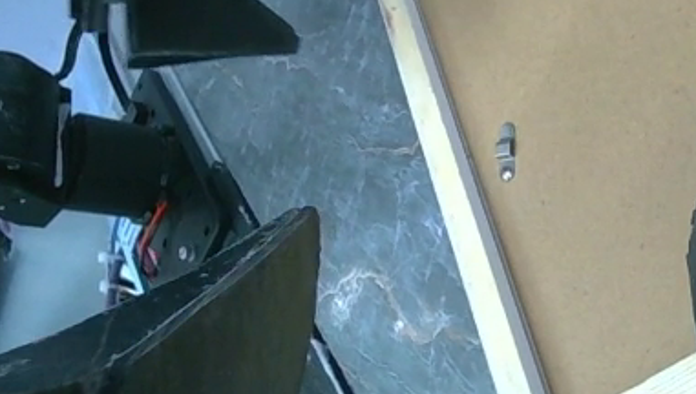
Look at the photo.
* **farther item, the point at column 21, row 6 vs the point at column 194, row 289:** point at column 21, row 6
* **nearer of the point at column 214, row 112 and the point at column 326, row 30:** point at column 326, row 30
* **Distance (the point at column 214, row 112, the point at column 194, row 289) (mm):** 447
* **the point at column 503, row 77 range from camera (mm):** 322
